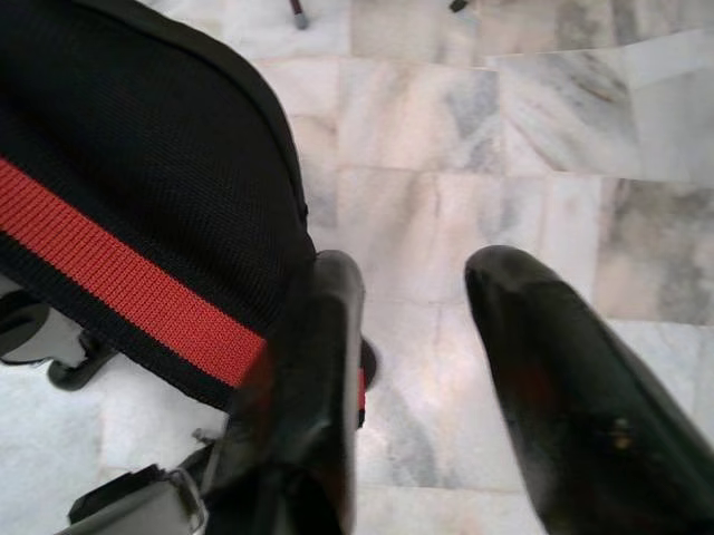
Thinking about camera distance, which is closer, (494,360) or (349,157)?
(494,360)

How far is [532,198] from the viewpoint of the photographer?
2.866ft

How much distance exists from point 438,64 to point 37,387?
94.3 centimetres

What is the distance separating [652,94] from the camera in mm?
970

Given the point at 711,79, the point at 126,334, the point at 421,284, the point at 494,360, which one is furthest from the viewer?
the point at 711,79

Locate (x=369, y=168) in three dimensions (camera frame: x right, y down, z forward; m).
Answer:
(0.025, -0.178, 0.862)

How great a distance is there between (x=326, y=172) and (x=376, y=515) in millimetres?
592

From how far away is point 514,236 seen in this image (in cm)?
84.7

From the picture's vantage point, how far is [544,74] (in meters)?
0.962

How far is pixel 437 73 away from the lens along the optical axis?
36.90 inches

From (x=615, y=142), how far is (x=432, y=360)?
1.988 ft

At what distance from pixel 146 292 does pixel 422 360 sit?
69.9 cm

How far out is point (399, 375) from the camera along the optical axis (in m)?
0.754

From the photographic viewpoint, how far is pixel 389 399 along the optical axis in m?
0.742

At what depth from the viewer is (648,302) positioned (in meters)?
0.840

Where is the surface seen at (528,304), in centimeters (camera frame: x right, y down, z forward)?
(2.7, 0.7, 7.2)

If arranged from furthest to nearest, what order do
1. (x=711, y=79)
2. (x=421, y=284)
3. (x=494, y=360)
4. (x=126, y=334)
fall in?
(x=711, y=79) → (x=421, y=284) → (x=126, y=334) → (x=494, y=360)

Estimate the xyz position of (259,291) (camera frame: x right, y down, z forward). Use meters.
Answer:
(-0.024, 0.007, 0.112)

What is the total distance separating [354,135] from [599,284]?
544 millimetres

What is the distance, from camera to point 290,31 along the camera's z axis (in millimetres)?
940

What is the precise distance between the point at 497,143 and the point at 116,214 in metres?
0.898

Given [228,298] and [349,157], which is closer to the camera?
[228,298]

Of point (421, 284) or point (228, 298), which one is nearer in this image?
point (228, 298)
